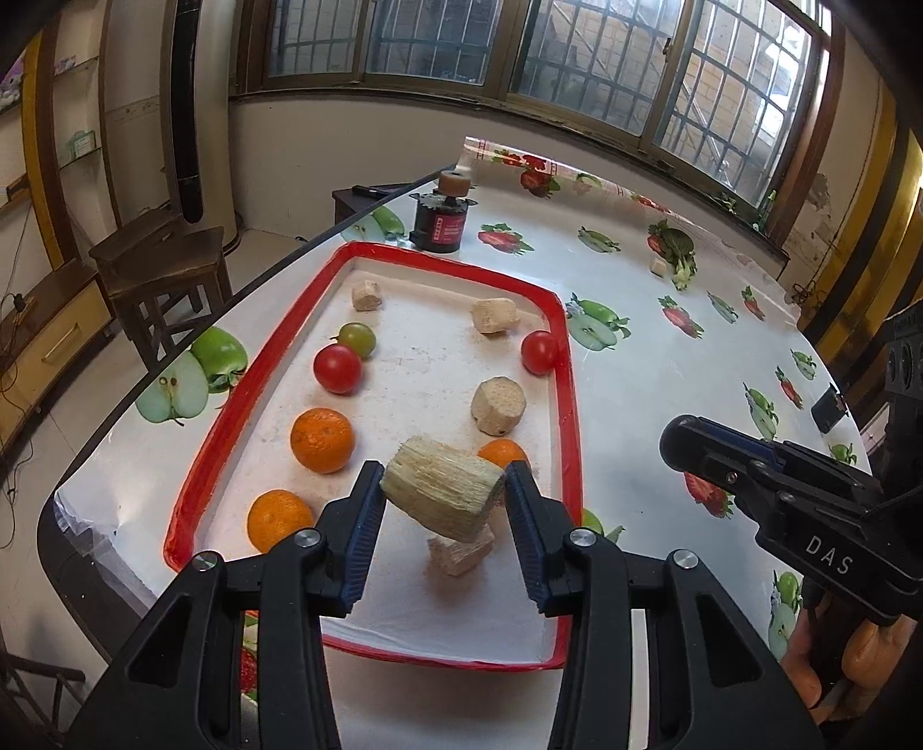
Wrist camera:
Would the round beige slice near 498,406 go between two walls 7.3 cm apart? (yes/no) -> Yes
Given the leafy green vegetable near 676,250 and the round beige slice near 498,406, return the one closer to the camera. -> round beige slice
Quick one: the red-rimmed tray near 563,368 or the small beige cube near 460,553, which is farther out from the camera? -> red-rimmed tray
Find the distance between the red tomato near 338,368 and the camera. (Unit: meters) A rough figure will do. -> 0.22
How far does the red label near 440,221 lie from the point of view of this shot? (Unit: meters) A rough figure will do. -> 0.36
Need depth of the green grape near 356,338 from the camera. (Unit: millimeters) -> 241
